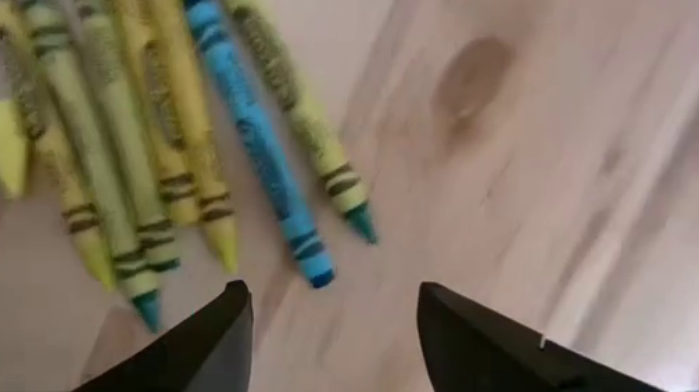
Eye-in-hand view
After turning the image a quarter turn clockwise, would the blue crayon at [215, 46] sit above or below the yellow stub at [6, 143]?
below
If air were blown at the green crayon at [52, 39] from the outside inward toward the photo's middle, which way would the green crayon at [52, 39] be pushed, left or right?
right
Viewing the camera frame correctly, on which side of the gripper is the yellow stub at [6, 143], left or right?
left
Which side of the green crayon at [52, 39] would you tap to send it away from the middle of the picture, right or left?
right
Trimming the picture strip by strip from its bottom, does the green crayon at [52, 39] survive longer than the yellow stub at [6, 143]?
yes
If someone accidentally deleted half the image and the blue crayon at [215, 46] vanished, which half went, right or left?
left
